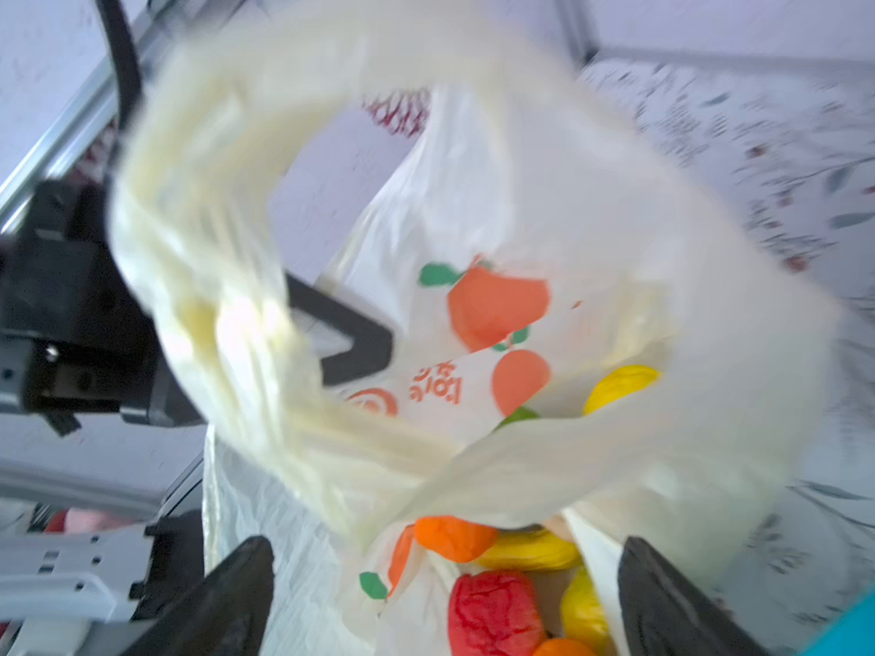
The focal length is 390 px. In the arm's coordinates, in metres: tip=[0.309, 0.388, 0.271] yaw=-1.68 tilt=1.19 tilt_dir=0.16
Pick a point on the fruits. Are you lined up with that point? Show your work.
Fruits: pixel (490, 620)
Going straight down, the gripper lands at: (647, 615)
Error right in the image ≈ -0.088 m
Error up in the image ≈ -0.003 m
Image right, in the arm's axes = (cos(yaw), sin(yaw)) = (cos(-1.68), sin(-1.68)) = (-0.109, -0.994)
Image up, in the arm's axes = (-sin(yaw), cos(yaw)) = (0.994, -0.109)
Move = error right · image right + error up · image up = -0.088 · (-0.109, -0.994) + (-0.003) · (0.994, -0.109) = (0.007, 0.088) m
Goal = tip + move = (0.309, 0.388) + (0.007, 0.088) = (0.316, 0.476) m
Length of the move = √(0.007² + 0.088²) = 0.088 m
Lined up (within 0.02 m)? 0.088 ≥ 0.02, so no
